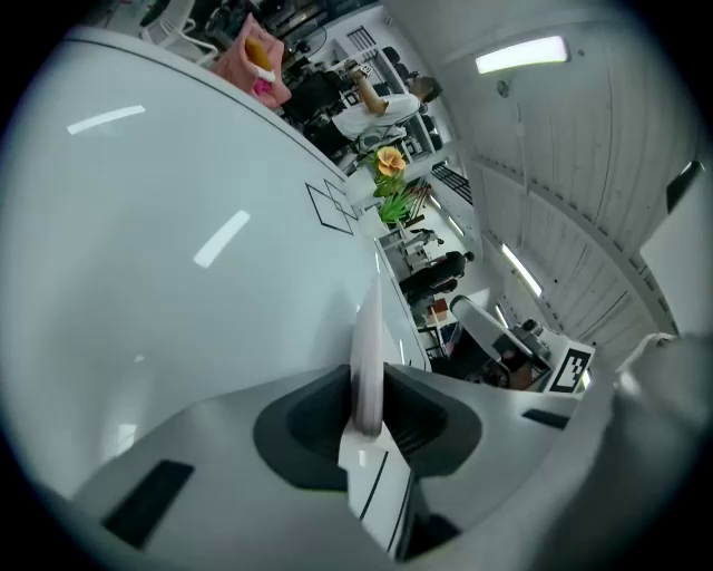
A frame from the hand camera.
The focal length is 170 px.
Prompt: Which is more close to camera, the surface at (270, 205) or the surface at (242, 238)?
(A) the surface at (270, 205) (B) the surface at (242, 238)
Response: (B) the surface at (242, 238)

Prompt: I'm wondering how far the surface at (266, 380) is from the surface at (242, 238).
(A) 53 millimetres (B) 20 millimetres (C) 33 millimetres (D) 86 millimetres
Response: (D) 86 millimetres

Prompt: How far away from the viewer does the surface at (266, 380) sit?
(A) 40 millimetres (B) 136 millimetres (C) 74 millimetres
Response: (C) 74 millimetres

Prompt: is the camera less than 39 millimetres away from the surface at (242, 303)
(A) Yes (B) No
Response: (B) No

